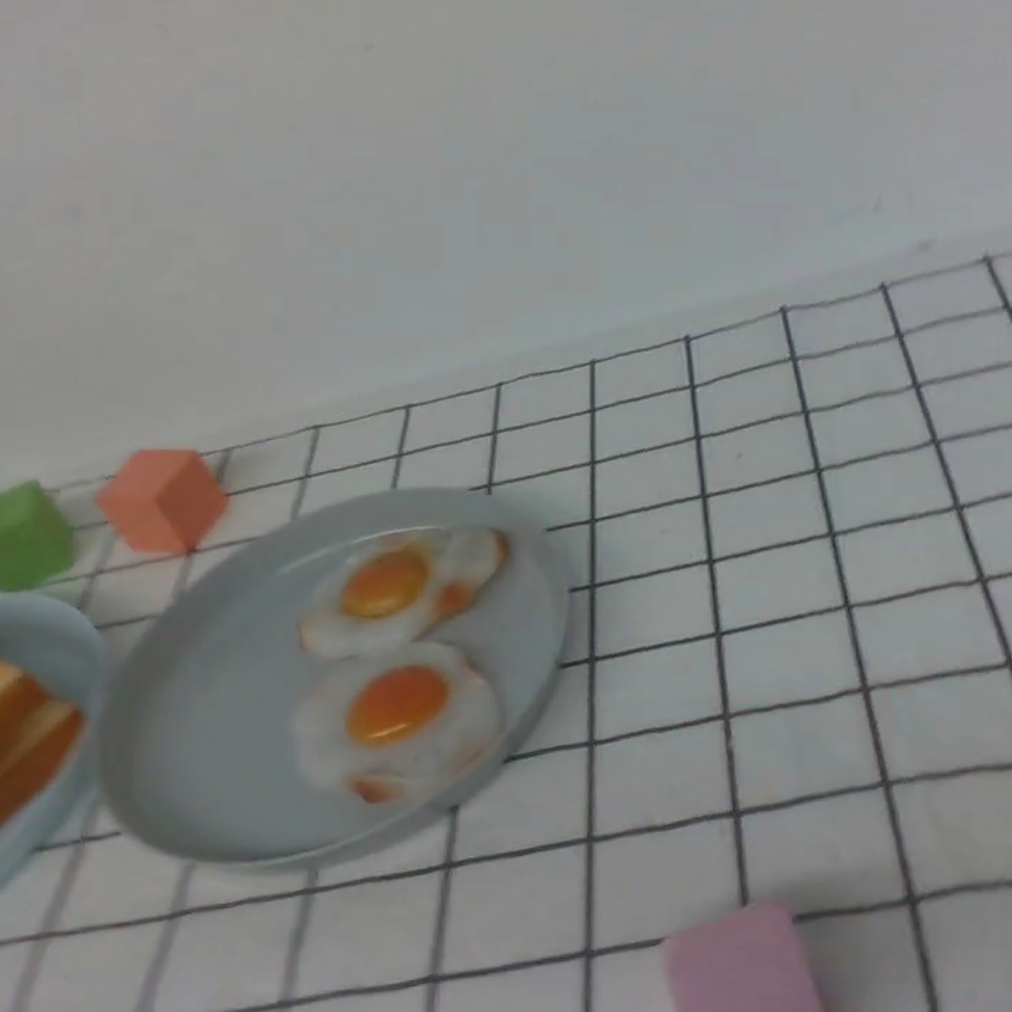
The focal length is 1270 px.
the pink block at (159, 501) physical width	2.1 inches
distance camera to the pink block at (159, 501)	22.9 inches
